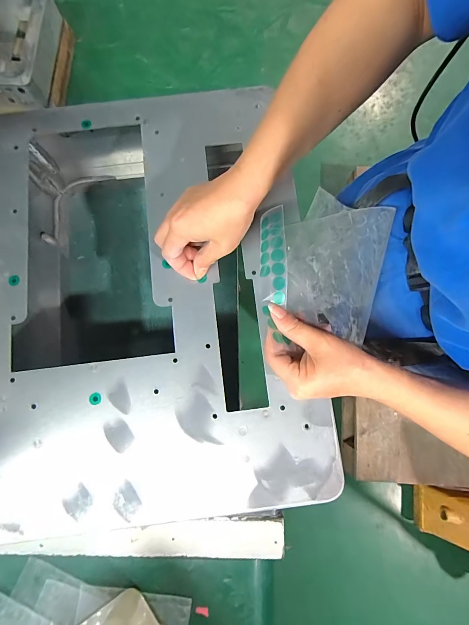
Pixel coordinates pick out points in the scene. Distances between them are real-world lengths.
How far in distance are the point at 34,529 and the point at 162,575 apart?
19.1cm

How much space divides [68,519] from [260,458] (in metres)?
0.182

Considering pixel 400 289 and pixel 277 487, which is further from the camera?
pixel 400 289

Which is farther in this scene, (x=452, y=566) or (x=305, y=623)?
(x=305, y=623)

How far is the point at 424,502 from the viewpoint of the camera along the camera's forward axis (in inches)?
39.42

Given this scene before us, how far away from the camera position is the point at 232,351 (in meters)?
0.434

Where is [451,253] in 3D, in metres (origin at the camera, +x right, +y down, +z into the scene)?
(0.154, -0.042, 0.219)

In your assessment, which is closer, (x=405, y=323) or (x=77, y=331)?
(x=405, y=323)

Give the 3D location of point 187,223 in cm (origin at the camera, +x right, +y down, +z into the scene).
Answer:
(-4.0, -7.6, 27.1)

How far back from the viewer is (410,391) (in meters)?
0.247

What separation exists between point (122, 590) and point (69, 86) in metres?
1.666

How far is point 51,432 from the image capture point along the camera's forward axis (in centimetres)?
30.4

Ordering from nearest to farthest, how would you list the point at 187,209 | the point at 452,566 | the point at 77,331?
the point at 187,209
the point at 77,331
the point at 452,566

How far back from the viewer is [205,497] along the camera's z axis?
28.9 centimetres

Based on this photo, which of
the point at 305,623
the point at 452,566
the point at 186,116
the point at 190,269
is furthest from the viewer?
the point at 305,623

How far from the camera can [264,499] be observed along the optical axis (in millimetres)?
285

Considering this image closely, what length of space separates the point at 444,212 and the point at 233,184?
16.0 centimetres

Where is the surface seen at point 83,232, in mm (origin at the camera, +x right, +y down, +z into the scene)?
(-229, -123, 482)

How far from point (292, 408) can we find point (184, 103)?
1.203 feet

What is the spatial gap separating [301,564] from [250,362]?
95.5cm

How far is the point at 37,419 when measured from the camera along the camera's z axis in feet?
1.005

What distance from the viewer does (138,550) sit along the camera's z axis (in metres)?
0.394

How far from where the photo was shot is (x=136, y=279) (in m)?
0.478
